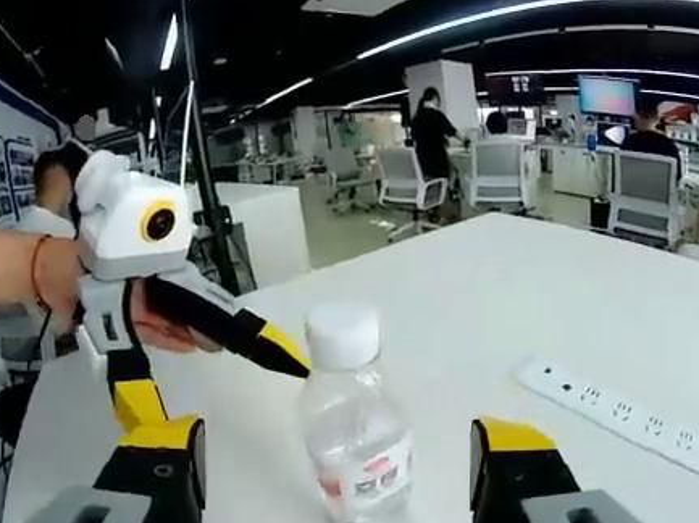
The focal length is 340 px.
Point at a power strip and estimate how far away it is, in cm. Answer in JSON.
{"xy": [607, 417], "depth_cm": 22.0}
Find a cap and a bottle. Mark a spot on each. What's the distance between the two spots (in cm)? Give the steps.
Cap: pixel (341, 330), depth ≈ 13.4 cm
Bottle: pixel (355, 433), depth ≈ 13.7 cm
Gap in the image plane ≈ 4.9 cm
Depth gap = 13.7 - 13.4 = 0.3 cm
Total distance = sqrt(gap in the image plane^2 + depth gap^2) = sqrt(4.9^2 + 0.3^2) = 4.9 cm
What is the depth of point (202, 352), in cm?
44.7
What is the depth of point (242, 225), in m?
1.903
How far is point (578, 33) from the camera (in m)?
3.266
